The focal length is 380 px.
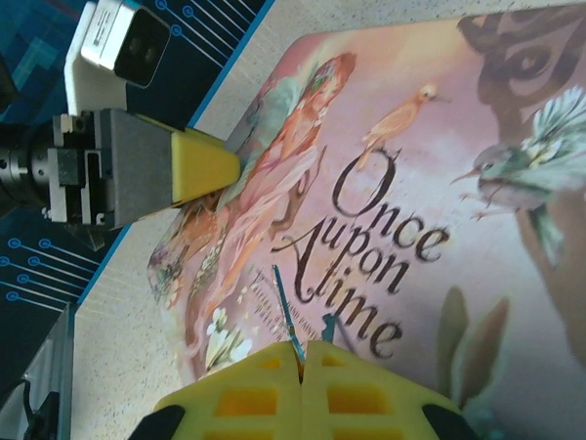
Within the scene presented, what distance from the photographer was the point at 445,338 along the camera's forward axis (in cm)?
8.6

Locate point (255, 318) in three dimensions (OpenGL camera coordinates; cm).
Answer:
(-1.4, -3.6, -14.1)

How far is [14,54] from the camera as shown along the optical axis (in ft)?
1.843

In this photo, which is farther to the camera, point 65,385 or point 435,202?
point 65,385

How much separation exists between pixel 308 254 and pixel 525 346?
0.248 feet

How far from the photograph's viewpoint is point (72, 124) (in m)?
0.203

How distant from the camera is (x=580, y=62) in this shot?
0.301 feet

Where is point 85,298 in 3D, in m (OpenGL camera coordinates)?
(-0.347, -0.132, -0.638)

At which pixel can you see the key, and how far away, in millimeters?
[286, 313], 131 millimeters

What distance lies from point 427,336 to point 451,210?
1.30 inches

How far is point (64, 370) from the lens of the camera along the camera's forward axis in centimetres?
55.3

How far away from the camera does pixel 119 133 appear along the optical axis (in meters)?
0.188

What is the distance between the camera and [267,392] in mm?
71

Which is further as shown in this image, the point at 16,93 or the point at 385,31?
the point at 16,93

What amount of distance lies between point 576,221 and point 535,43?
5.6 cm

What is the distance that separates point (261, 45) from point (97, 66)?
0.391 meters

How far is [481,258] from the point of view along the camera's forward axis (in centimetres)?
8.8

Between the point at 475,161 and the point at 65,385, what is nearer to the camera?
the point at 475,161
